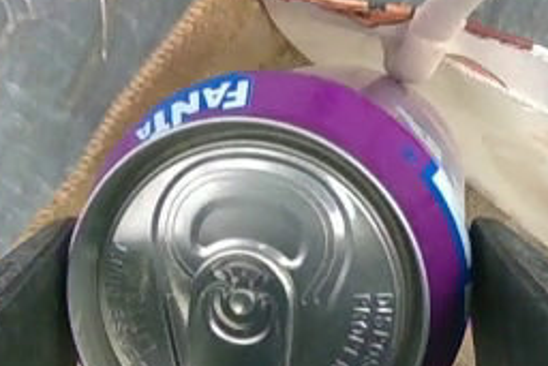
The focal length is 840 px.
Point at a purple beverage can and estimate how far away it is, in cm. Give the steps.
Position in the image: (268, 266)
Endpoints: (69, 275), (467, 275)
Span in pixels = 467 − 69 = 398 px
Actual span ≈ 6.0 cm
Depth = focal length × actual span ÷ span in pixels = 840 × 6.0 ÷ 398 = 12.7 cm
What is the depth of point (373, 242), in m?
0.121
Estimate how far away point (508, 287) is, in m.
0.113
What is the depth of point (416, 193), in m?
0.124
